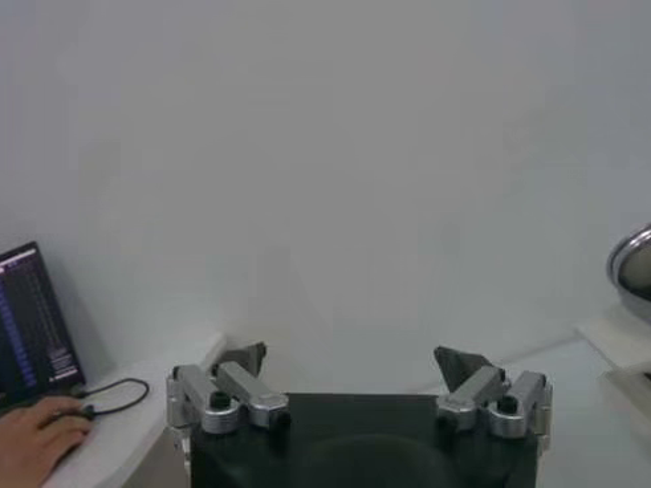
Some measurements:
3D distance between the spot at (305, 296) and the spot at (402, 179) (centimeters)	24.0
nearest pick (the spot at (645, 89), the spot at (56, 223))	spot at (645, 89)
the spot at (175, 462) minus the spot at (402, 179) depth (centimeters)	11.7
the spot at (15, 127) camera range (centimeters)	71.3
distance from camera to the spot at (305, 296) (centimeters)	70.9
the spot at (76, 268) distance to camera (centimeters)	74.5
